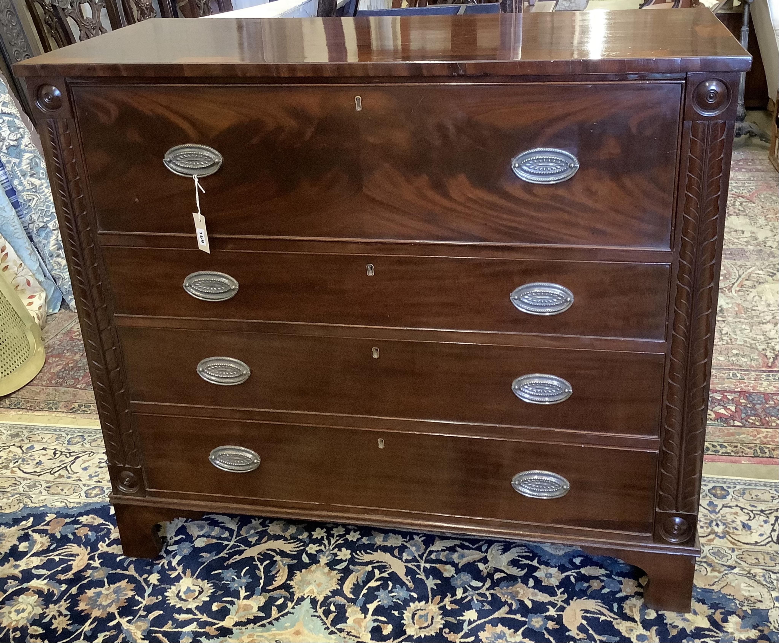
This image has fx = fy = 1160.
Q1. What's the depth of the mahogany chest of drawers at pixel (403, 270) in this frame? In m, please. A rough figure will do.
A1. 2.00

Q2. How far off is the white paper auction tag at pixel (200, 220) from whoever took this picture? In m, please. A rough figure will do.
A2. 2.00

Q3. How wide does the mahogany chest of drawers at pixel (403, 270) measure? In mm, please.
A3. 1140

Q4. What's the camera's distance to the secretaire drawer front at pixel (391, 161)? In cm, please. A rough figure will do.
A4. 191

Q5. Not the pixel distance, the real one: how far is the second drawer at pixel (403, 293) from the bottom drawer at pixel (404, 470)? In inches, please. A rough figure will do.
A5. 14

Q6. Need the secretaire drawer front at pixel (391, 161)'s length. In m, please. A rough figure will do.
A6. 0.96

